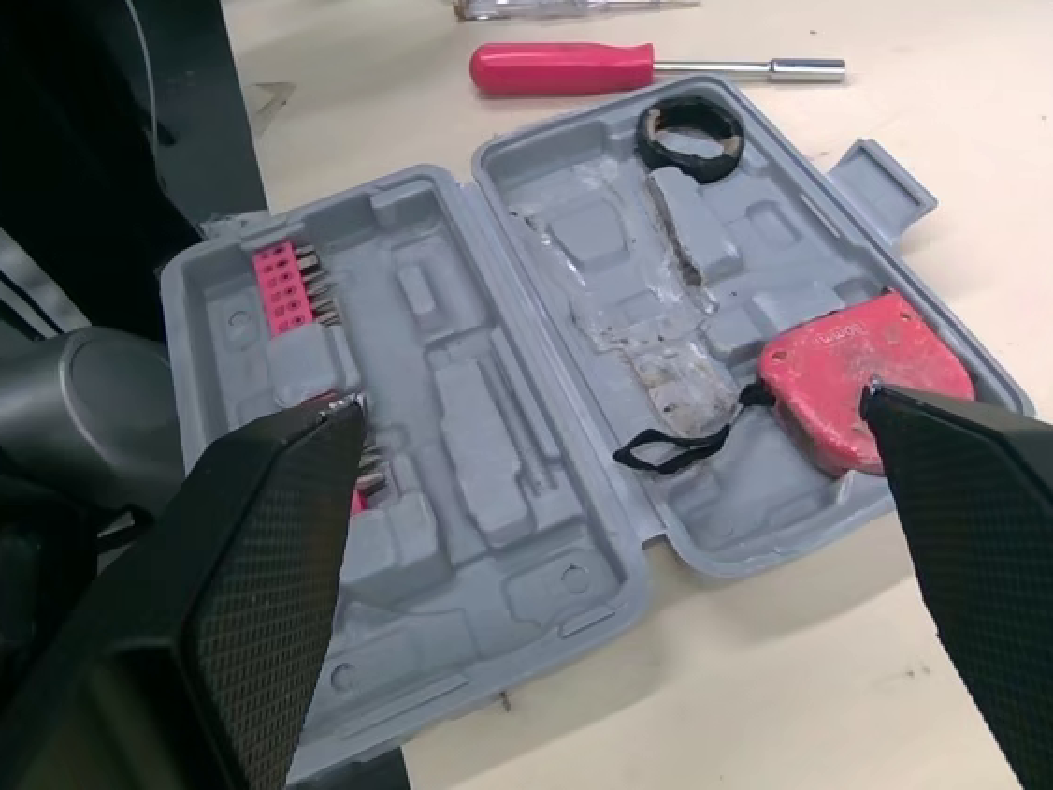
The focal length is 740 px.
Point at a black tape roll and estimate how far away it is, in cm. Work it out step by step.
Position in the image: (692, 111)
Edge pixels: (638, 123), (741, 150)
Apparent size = √((741 − 638)² + (150 − 123)²) = 106 px
Physical size ≈ 4.5 cm
Distance = focal length × physical size / apparent size = 740 × 4.5 / 106 = 31.4 cm
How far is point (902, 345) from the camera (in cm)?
23.8
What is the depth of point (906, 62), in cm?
35.8
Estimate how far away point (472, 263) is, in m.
0.278
